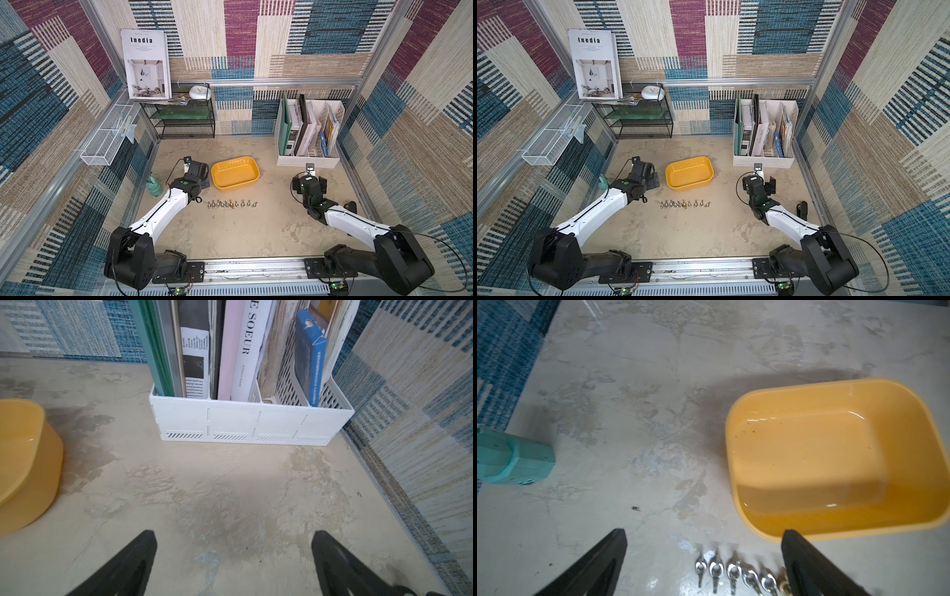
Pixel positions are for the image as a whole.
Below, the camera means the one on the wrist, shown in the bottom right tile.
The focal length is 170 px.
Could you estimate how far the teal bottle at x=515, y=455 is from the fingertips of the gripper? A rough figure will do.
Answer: Something like 27 cm.
